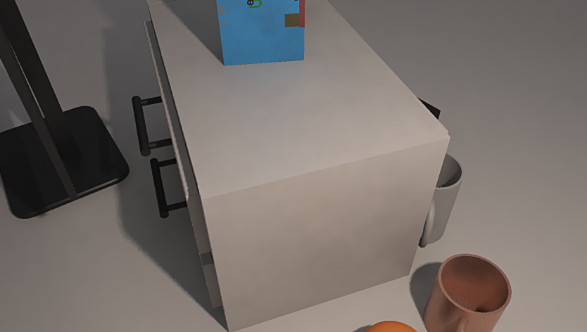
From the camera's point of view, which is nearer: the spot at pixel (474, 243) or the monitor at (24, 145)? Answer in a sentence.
Of the spot at pixel (474, 243) and the monitor at (24, 145), the camera is closer to the spot at pixel (474, 243).
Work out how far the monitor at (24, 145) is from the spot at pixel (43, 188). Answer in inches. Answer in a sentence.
The straight-line distance between the monitor at (24, 145) and the spot at pixel (43, 188) is 4.6 inches.
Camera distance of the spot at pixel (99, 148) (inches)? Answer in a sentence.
From where the picture was taken, the spot at pixel (99, 148) is about 29.6 inches away.
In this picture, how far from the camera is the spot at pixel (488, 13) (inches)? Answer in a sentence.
The camera sees the spot at pixel (488, 13) at a depth of 44.0 inches.
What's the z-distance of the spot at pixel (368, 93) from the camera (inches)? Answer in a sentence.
The spot at pixel (368, 93) is at a depth of 19.0 inches.
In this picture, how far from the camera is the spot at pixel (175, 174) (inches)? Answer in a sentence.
The distance between the camera and the spot at pixel (175, 174) comes out to 28.4 inches.
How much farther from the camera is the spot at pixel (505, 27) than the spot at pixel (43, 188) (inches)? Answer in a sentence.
The spot at pixel (505, 27) is farther from the camera than the spot at pixel (43, 188) by 14.8 inches.
